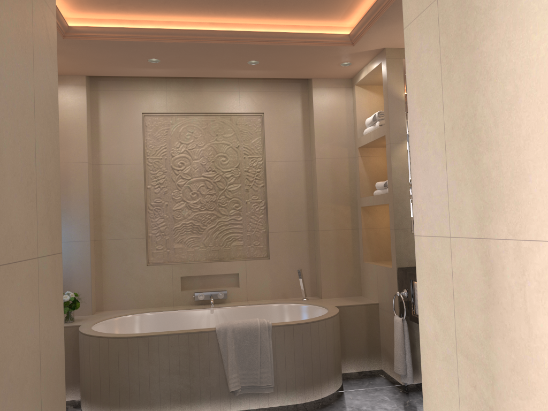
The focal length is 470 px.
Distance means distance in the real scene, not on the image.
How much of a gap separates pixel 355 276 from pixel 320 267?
0.33 m

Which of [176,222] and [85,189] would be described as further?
[176,222]

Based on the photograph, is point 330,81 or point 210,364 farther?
point 330,81

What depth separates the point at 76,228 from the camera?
12.6ft

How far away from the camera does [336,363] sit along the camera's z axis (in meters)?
3.42

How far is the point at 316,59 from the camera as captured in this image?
12.3ft

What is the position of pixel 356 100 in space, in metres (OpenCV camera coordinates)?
(0.73, -0.93, 4.22)

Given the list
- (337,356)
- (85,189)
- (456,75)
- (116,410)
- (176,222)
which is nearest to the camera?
(456,75)

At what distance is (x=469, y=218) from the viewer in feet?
3.78

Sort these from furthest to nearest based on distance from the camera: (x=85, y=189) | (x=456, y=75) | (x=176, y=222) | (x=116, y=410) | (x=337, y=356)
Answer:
1. (x=176, y=222)
2. (x=85, y=189)
3. (x=337, y=356)
4. (x=116, y=410)
5. (x=456, y=75)

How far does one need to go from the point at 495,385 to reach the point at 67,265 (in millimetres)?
3495

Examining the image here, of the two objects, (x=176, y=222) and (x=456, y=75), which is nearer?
(x=456, y=75)

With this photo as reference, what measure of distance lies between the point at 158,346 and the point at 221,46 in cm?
210

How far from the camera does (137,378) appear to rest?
3.01 metres

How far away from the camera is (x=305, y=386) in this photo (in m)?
3.21

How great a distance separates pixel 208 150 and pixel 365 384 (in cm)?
232

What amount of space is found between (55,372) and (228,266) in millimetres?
3030

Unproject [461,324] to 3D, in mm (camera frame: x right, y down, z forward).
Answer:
(474, 300, 1199)

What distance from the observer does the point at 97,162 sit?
13.2ft

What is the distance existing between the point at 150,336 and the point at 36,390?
81.9 inches

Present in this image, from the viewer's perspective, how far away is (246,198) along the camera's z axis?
4.27 m

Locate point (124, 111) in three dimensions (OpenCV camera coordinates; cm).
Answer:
(-129, -81, 409)

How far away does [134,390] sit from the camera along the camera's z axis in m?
3.01
